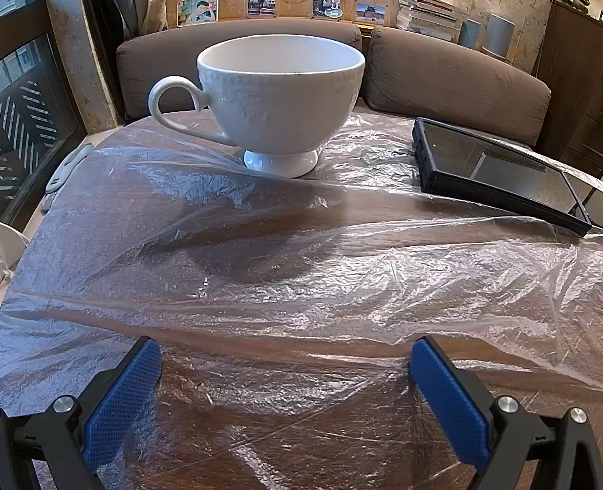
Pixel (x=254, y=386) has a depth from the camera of 10.0 centimeters.
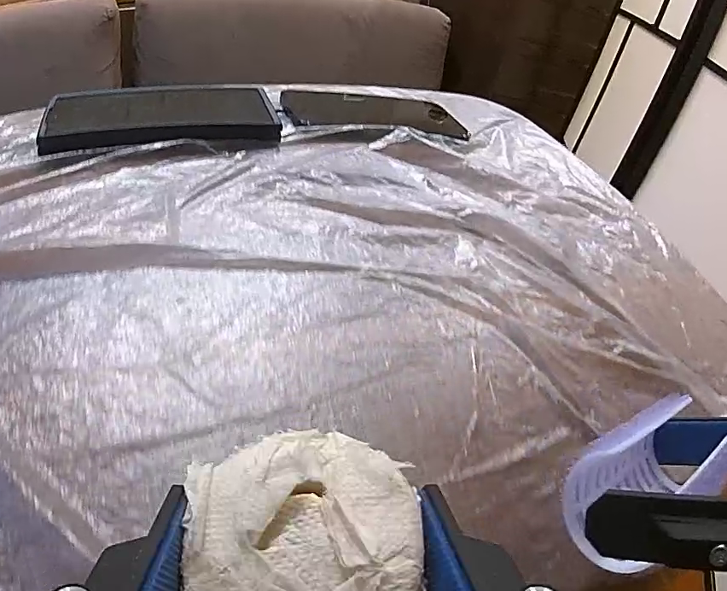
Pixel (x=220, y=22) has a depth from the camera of 116.2 centimeters.
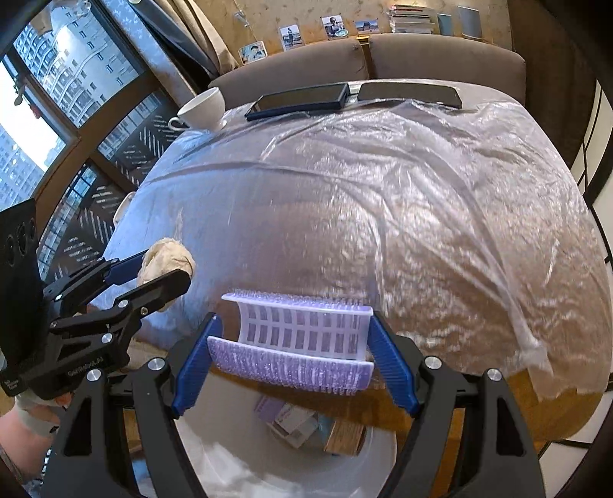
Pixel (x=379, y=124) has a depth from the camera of 22.5 centimeters.
